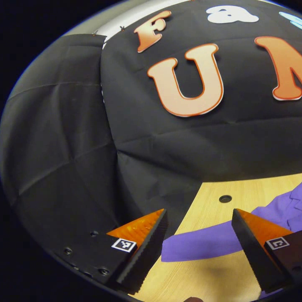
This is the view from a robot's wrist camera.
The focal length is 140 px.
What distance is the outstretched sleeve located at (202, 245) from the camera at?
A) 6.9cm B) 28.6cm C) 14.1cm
B
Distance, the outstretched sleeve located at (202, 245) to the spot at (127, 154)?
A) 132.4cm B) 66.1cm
B
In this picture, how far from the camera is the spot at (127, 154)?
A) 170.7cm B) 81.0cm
B
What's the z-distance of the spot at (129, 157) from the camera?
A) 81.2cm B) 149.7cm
A
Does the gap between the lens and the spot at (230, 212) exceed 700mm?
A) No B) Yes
A
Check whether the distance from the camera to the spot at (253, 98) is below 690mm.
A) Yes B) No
A
